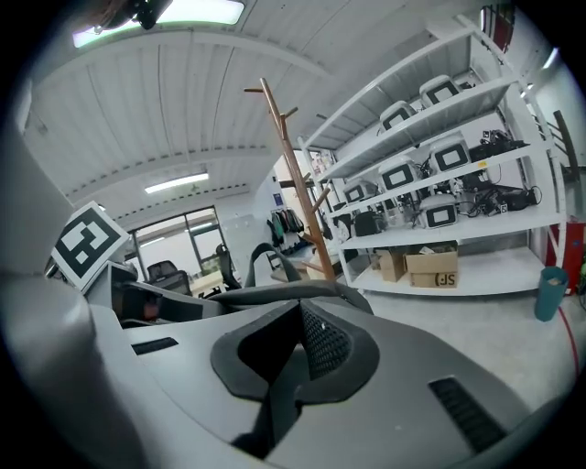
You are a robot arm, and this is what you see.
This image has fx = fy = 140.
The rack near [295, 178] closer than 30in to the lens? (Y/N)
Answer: Y.
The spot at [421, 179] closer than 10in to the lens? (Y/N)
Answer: N.
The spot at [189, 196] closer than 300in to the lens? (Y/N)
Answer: Y.
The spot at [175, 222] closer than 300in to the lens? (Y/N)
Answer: Y.
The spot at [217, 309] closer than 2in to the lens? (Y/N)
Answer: N.
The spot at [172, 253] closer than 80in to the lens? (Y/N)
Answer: N.
